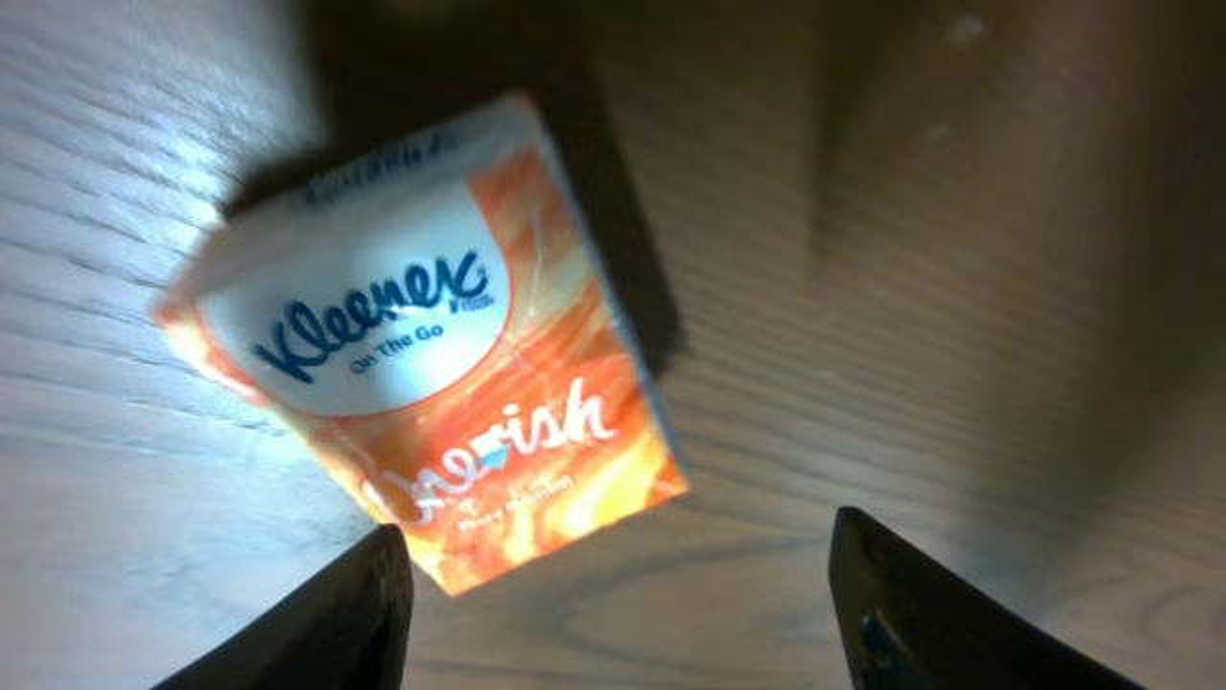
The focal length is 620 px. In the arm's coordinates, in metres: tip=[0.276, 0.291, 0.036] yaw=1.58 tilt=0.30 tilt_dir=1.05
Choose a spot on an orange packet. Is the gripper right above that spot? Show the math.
Orange packet: pixel (393, 305)
Spot straight below the gripper: (579, 483)
Gap right in the picture ≈ -0.025 m
Gap up in the picture ≈ 0.040 m
Picture right, in the arm's axes = (cos(yaw), sin(yaw)) = (cos(1.58), sin(1.58)) = (-0.009, 1.000)
Picture up, in the arm's axes = (-sin(yaw), cos(yaw)) = (-1.000, -0.009)
Move = gap right × picture right + gap up × picture up = -0.025 × (-0.009, 1.000) + 0.040 × (-1.000, -0.009) = (-0.040, -0.025) m
New position = tip + move = (0.276, 0.291) + (-0.040, -0.025) = (0.236, 0.266) m
Length of the move = √((-0.040)² + (-0.025)²) = 0.047 m
Lined up (within 0.02 m)? 0.047 ≥ 0.02, so no
